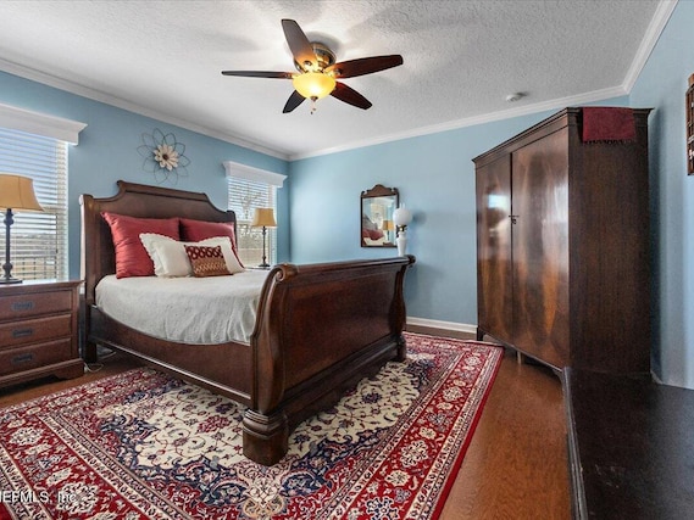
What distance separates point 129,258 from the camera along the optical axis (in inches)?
110

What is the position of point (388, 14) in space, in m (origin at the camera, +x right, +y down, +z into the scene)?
(0.26, -1.55, 2.10)

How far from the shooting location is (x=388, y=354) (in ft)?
8.65

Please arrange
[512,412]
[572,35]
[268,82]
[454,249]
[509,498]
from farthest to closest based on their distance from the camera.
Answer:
[454,249] > [268,82] > [572,35] > [512,412] > [509,498]

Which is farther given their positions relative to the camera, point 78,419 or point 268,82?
point 268,82

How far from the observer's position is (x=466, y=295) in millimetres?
3961

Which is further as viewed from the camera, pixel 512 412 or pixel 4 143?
pixel 4 143

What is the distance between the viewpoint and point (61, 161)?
2803mm

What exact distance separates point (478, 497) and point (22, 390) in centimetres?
290

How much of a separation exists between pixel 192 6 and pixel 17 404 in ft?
8.80

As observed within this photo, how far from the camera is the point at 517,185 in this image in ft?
9.11

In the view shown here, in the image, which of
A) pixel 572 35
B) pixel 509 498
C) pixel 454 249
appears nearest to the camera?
pixel 509 498

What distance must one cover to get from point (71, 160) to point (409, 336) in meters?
3.67

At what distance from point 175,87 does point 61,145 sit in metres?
1.11

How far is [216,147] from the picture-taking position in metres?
4.13

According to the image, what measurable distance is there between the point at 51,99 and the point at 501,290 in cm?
424

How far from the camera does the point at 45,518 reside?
3.72 ft

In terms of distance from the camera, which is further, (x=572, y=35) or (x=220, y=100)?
(x=220, y=100)

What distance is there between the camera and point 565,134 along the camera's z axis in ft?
7.57

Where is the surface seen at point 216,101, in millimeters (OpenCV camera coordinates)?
(-1324, -1600, 3274)

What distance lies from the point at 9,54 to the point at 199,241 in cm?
196

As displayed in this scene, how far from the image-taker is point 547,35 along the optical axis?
2373 mm

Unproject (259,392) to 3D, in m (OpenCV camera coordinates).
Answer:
(-0.41, 0.62, 1.52)
